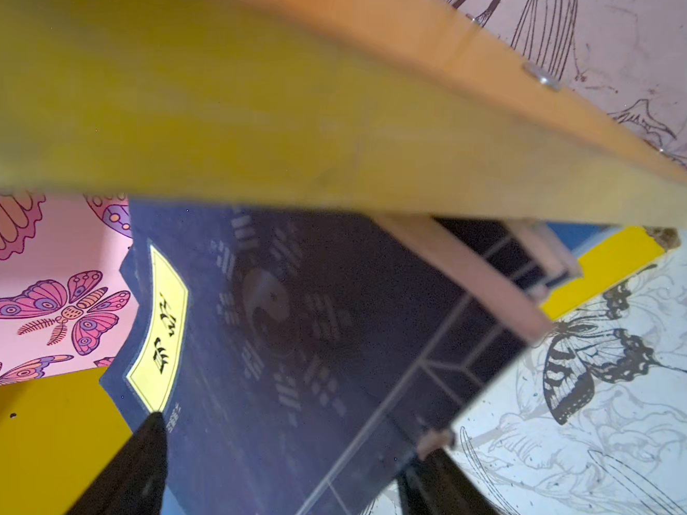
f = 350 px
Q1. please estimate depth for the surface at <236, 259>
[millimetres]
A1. approximately 98 mm

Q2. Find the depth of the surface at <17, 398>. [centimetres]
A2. approximately 35.5 cm

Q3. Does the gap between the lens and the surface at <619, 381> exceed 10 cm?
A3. yes

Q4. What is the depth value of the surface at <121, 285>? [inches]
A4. approximately 20.3 in

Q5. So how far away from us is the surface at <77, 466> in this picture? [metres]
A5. approximately 0.359 m

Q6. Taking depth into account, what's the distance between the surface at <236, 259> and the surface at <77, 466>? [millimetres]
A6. approximately 432 mm

